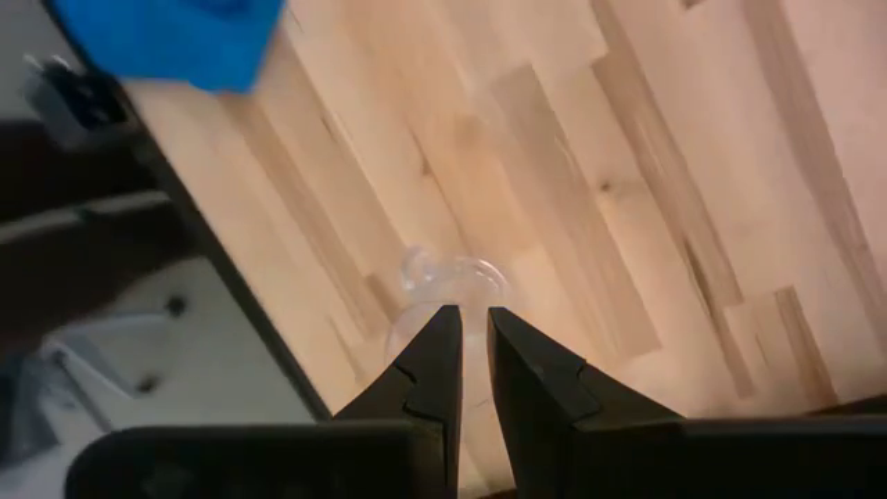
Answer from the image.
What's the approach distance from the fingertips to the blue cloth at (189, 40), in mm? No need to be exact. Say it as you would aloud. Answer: Two hundred eighteen millimetres.
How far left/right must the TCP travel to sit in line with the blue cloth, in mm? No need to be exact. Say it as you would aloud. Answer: Left by one hundred seventy-two millimetres.
